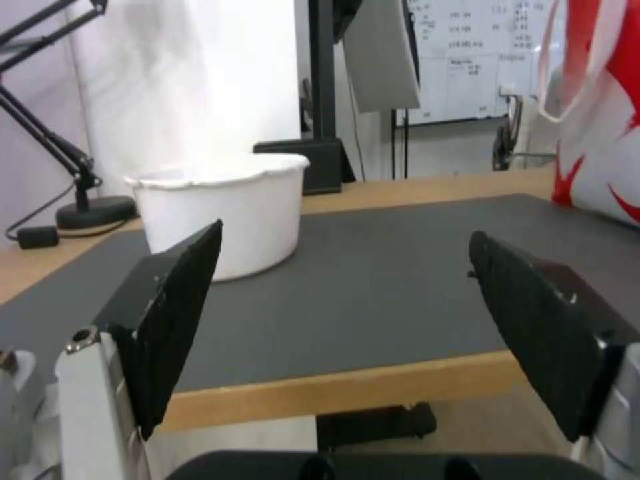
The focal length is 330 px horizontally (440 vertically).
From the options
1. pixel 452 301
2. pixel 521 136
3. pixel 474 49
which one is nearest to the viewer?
pixel 452 301

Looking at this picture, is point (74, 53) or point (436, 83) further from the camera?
point (436, 83)

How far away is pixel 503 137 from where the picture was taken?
2.311 metres

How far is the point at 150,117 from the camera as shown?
2.704 feet

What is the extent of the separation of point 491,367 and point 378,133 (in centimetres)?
302.0

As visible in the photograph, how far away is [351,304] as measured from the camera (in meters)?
0.330

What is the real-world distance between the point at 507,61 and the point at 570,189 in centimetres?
293.4

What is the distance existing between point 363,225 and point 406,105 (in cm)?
154.9

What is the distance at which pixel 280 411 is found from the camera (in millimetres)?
257

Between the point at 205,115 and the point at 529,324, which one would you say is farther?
the point at 205,115

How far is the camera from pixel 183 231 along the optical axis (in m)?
0.356

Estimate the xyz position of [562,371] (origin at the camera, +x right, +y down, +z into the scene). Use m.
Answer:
(0.062, 0.025, 0.083)

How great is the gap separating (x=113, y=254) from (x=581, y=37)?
0.684 meters

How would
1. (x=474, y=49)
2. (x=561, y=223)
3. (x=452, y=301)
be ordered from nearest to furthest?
1. (x=452, y=301)
2. (x=561, y=223)
3. (x=474, y=49)

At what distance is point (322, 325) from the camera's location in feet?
0.995

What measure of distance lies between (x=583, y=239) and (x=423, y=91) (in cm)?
272.8

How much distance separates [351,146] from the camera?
121.50 inches

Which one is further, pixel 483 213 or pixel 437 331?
pixel 483 213

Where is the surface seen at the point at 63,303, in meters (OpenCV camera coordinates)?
(-0.285, 0.052, 0.356)

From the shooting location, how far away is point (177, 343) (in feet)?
0.322

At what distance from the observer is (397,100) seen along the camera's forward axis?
193.2 centimetres

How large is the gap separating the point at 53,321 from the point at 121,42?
0.668 metres

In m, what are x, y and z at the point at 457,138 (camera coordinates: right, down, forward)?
(1.351, -0.757, 3.202)
